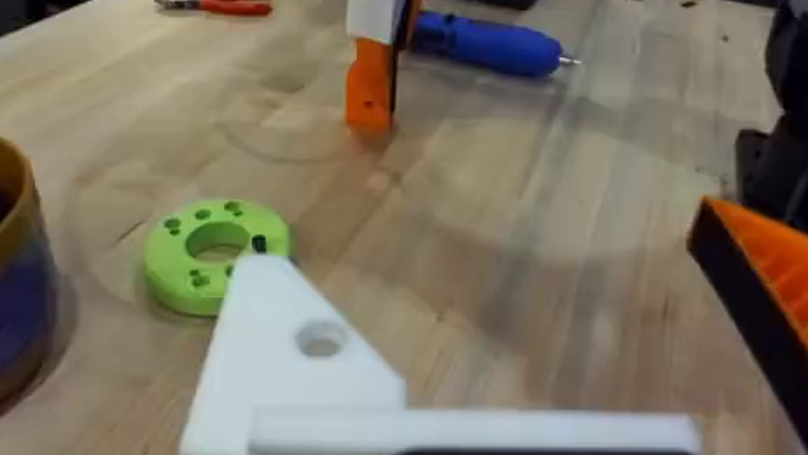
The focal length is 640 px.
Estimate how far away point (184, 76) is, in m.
0.601
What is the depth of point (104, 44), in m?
0.643
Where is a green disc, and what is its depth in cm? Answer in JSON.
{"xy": [236, 224], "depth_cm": 40.1}
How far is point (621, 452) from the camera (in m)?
0.100
